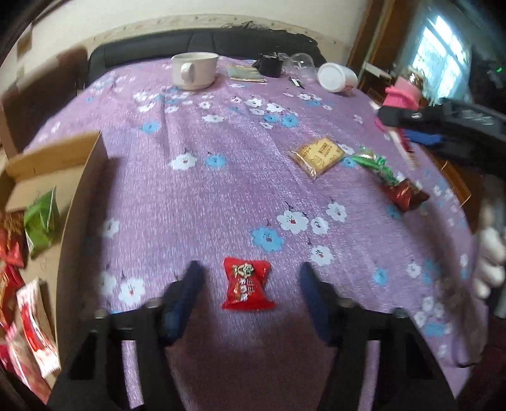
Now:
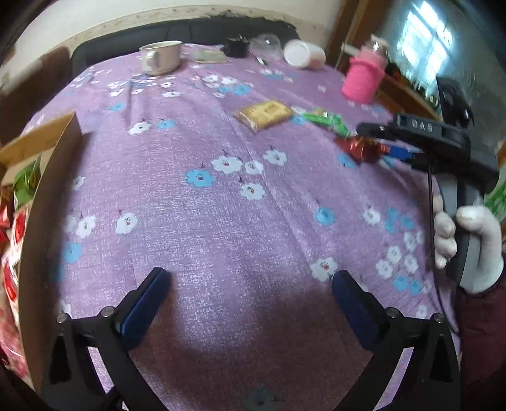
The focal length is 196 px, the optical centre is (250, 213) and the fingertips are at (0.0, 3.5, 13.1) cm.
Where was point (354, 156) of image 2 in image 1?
[400, 205]
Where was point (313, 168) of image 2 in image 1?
[369, 223]
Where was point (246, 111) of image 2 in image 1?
[302, 152]
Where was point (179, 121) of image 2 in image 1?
[229, 158]
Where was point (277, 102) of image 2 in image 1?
[327, 139]
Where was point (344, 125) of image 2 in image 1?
[389, 168]
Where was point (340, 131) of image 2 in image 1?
[387, 177]
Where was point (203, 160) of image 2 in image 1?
[268, 215]
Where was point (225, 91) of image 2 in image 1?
[273, 121]
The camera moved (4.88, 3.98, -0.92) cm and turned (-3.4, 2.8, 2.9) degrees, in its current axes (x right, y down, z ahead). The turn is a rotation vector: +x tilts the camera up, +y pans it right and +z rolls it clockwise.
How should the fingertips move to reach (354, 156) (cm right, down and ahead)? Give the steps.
Match in image 1: (400, 205)
Lens distortion: too large to triangulate
Depth ≈ 20.8 cm
Right of the camera ≈ 12.8 cm
Down from the camera ≈ -7.1 cm
From the fingertips = (right, down, depth) - fingertips = (12.8, -7.1, 20.8) - (0.0, 3.5, 13.1) = (12.8, -10.6, 7.7) cm
Between the fingers? no
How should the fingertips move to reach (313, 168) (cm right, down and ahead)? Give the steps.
Match in image 1: (369, 223)
Lens distortion: too large to triangulate
Depth ≈ 18.9 cm
Right of the camera ≈ 6.4 cm
Down from the camera ≈ -4.6 cm
From the fingertips = (right, down, depth) - fingertips = (6.4, -4.6, 18.9) - (0.0, 3.5, 13.1) = (6.4, -8.1, 5.8) cm
Between the fingers? no
